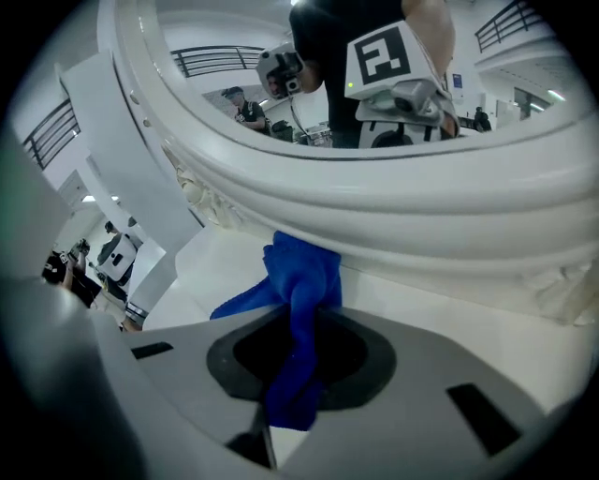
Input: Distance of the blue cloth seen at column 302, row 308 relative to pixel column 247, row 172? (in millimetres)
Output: About 102 mm.
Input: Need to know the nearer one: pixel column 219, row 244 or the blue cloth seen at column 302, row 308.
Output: The blue cloth seen at column 302, row 308.
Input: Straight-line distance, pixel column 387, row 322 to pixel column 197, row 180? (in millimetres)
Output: About 266 mm.
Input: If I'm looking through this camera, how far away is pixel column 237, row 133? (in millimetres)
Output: About 106 mm.
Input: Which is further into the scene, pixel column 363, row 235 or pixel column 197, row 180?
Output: Pixel column 197, row 180.
